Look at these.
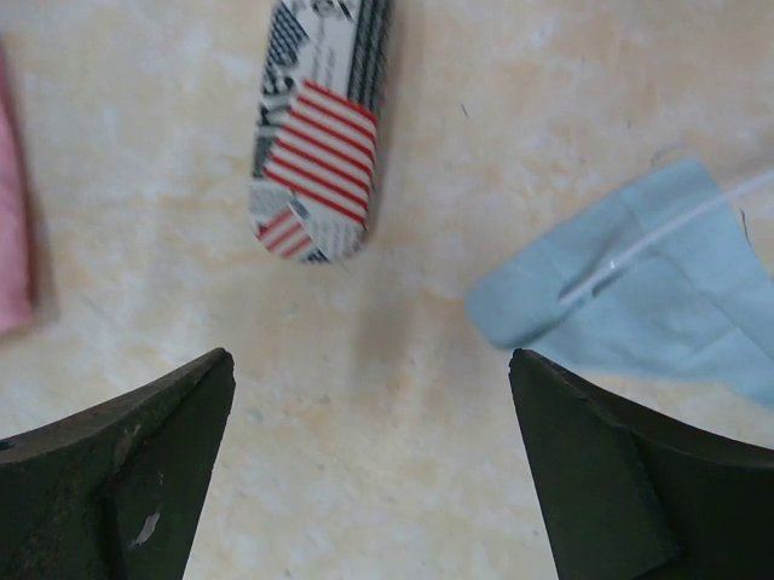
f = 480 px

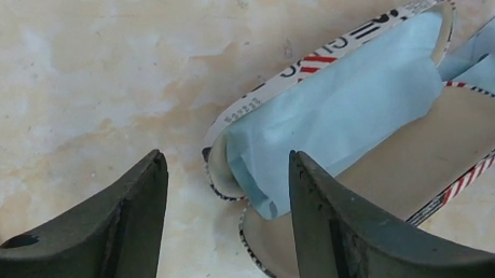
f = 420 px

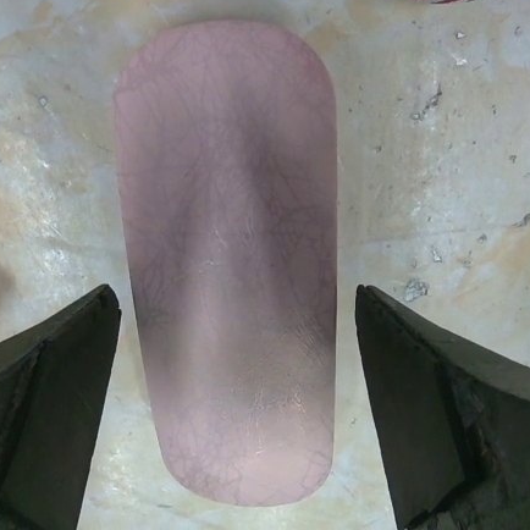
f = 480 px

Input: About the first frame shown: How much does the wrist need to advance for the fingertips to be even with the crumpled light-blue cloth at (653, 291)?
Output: Approximately 68 mm.
